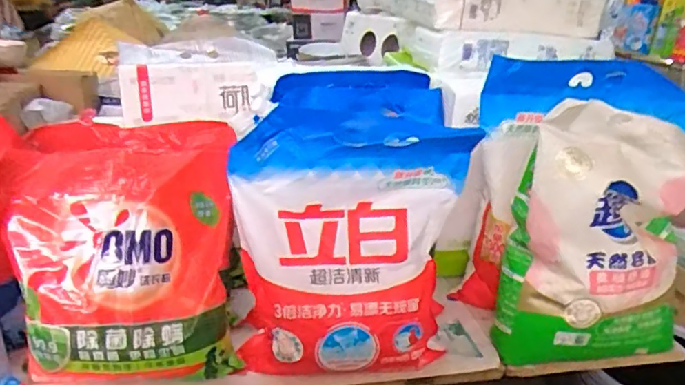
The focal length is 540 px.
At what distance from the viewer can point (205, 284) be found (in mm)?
679

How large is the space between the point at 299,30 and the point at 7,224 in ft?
4.970

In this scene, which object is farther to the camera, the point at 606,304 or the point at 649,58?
the point at 649,58

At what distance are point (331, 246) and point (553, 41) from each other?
63.1 cm

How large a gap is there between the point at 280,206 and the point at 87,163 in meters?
0.239

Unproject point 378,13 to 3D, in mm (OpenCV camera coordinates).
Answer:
(101, -501, 1499)

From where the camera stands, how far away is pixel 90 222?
0.647m

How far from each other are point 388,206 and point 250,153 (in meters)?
0.188

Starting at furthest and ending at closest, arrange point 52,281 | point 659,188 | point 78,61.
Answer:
point 78,61 → point 659,188 → point 52,281

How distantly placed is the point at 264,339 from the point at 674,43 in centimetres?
169.1

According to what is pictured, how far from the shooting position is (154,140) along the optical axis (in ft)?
2.555

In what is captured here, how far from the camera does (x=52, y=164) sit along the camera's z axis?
66.1 centimetres

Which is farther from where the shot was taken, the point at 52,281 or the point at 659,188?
the point at 659,188

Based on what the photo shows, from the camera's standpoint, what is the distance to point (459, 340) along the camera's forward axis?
0.782 m

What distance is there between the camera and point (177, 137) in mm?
782

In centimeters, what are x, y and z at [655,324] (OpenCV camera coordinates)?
(42.4, 17.9, 72.3)

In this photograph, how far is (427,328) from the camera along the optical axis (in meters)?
0.735

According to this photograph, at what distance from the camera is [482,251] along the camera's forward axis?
836 millimetres

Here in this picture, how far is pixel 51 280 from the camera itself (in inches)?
25.09

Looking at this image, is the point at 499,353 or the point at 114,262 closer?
the point at 114,262

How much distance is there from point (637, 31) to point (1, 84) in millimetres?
1936

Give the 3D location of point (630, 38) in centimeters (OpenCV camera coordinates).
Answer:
(101.4, -54.3, 186.4)

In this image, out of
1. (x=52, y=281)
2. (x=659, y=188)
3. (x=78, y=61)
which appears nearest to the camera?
(x=52, y=281)
